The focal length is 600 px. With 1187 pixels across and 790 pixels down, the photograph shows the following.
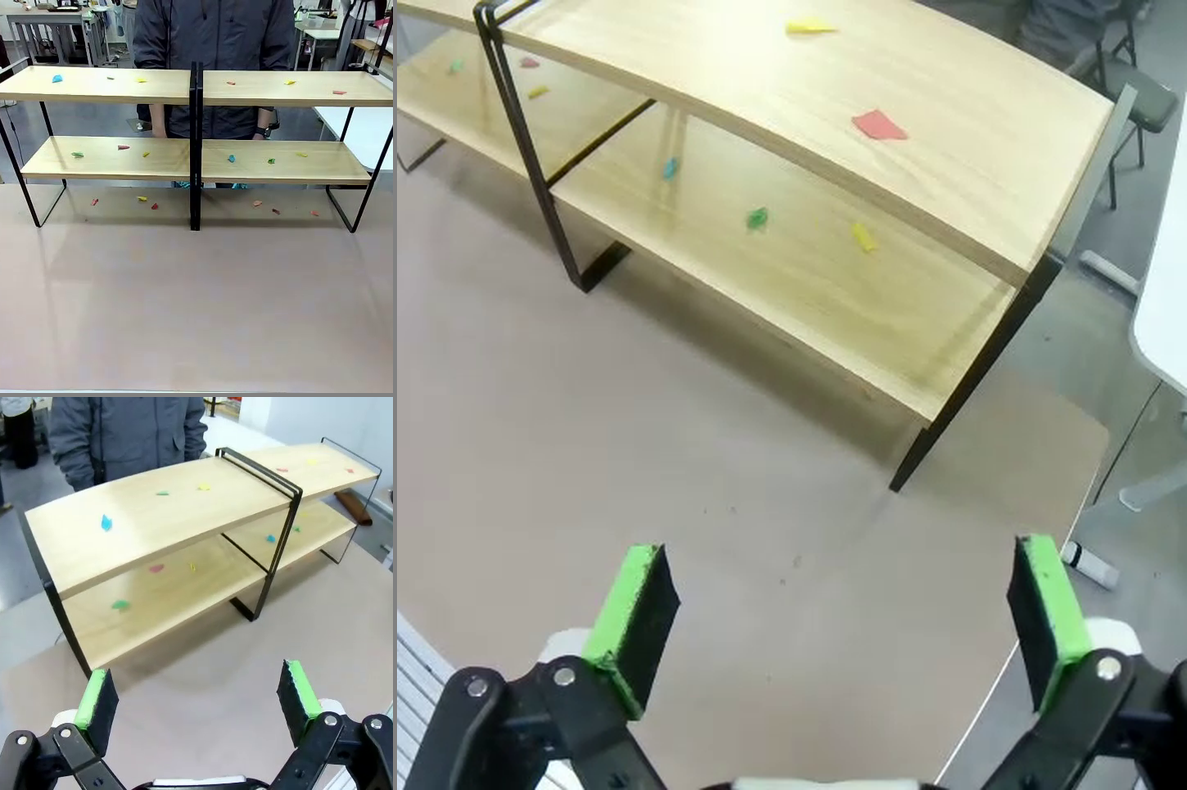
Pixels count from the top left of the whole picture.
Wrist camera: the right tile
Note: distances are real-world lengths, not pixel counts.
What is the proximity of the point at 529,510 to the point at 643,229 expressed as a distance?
0.287 metres

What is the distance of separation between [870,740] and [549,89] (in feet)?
2.388

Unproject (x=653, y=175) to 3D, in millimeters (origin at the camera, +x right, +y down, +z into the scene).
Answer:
(-127, -199, 502)

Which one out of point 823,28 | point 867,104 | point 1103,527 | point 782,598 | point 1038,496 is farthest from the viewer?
point 1103,527

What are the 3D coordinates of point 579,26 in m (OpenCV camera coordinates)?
(-0.145, -0.246, 0.325)

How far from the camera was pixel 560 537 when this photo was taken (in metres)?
0.522

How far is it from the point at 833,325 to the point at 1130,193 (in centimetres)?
208.8

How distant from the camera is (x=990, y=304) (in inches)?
18.05

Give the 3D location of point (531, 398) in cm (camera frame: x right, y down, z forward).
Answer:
(-27.2, 0.3, 57.7)

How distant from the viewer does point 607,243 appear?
0.663m

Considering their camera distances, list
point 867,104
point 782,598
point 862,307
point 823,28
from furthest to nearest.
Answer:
1. point 782,598
2. point 862,307
3. point 823,28
4. point 867,104

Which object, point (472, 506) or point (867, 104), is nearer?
point (867, 104)

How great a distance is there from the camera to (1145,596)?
1.297 meters

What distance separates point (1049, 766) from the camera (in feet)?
0.216

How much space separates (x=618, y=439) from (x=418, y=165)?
1.862ft

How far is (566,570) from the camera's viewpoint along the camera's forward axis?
51.0 cm

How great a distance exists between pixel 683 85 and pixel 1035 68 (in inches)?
9.03

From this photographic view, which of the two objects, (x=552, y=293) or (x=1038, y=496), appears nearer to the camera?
(x=1038, y=496)

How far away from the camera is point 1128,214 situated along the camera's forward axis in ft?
6.180

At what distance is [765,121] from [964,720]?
50.4cm

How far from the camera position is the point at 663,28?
321 millimetres

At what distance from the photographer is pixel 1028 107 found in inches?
12.07

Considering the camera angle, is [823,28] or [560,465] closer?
[823,28]
